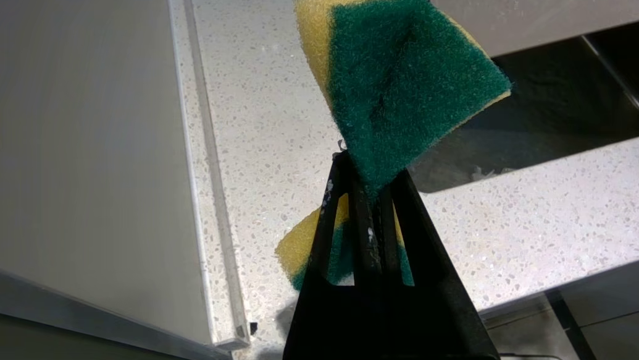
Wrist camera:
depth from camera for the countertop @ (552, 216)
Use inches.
13.5 inches

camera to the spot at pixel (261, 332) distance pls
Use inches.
12.2 inches

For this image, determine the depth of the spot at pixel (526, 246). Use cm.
33.1 centimeters

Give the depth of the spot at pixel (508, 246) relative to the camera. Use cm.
33.1 centimeters

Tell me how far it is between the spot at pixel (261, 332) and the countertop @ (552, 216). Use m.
0.266 meters

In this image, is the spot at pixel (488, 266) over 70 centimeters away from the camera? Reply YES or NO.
NO

